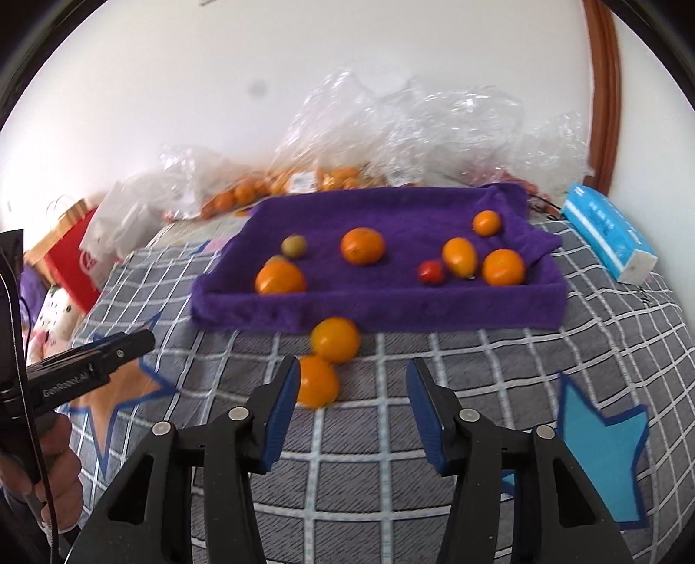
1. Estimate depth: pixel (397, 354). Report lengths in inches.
7.8 in
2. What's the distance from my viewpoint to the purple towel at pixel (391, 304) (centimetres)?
19.5 cm
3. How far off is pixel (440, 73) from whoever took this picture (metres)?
0.342 m
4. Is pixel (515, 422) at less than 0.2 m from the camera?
yes
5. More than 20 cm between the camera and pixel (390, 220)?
yes
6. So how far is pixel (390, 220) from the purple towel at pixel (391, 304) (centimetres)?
17.4 cm
